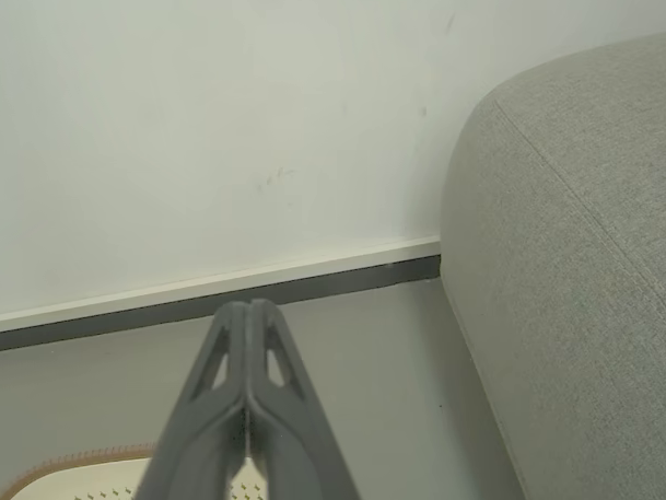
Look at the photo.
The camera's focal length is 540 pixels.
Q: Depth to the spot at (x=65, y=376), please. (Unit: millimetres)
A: The camera is 750mm from the spot at (x=65, y=376).
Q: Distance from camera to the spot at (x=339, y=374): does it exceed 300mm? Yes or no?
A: yes
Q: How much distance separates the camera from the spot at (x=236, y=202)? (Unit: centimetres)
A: I'd estimate 71.2cm.
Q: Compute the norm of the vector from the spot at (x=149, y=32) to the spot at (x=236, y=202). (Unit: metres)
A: They're about 0.226m apart.
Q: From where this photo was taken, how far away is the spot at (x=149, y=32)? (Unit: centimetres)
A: Roughly 59.0cm from the viewpoint.
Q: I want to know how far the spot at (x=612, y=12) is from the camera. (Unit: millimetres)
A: Roughly 634mm.
